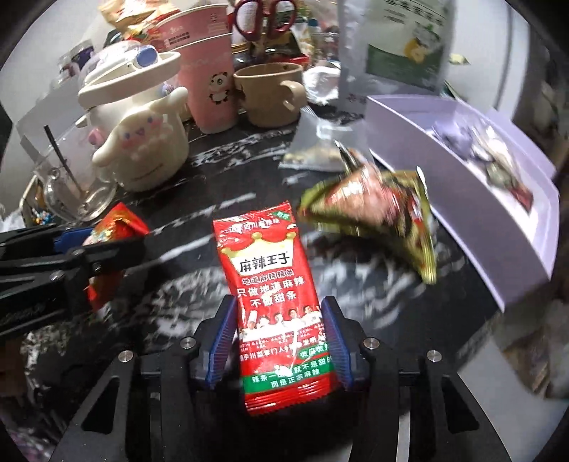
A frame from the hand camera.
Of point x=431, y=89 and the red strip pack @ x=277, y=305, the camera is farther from point x=431, y=89.
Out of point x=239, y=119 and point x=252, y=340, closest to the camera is point x=252, y=340.
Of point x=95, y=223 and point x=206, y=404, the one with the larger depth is point x=95, y=223.
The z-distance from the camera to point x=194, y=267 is 152 millimeters.
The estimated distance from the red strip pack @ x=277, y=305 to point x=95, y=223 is 242 millimeters.
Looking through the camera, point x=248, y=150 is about 226 millimeters away.
